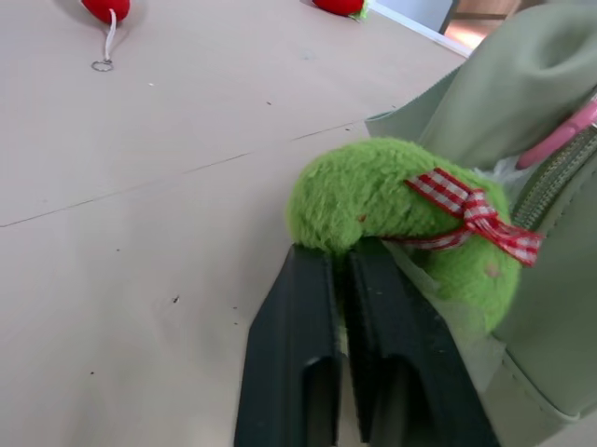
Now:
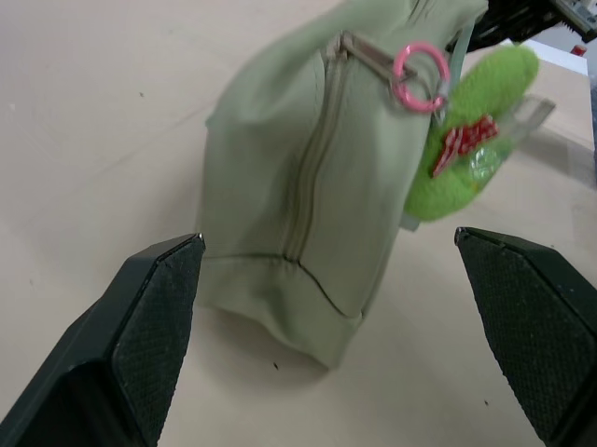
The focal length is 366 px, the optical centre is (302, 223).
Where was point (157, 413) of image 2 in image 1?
on the gripper
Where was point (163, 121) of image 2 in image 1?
[288, 129]
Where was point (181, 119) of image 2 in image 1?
[306, 132]
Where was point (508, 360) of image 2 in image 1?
on the gripper
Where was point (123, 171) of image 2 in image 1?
[240, 163]
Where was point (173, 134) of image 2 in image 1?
[295, 143]
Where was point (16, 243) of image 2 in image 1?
[119, 199]
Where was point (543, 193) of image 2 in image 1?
out of view
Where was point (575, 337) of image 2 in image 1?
on the gripper
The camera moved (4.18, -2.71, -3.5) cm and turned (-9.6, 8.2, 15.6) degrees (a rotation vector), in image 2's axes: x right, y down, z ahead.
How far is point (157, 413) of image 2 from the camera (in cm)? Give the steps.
Same point in image 1: it moves with the camera, so can't triangulate
Estimated depth: about 6.9 cm
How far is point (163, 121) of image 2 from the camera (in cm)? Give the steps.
Same point in image 1: (288, 129)
Lens distortion: small
Without the rotation = (288, 129) rotated by (9.6, -8.2, -15.6) degrees = (197, 73)
Disparity in y = 73 - 121 = -48 px
Pixels from centre = 73 - 223 = -150 px
Depth = (focal length * move down - pixels from centre * move ahead) / disparity = (366 * (-2.71) - (-150) * (-3.5)) / (-48) = (-991.86 - 525) / (-48) = -1516.86 / (-48) = 31.6 cm
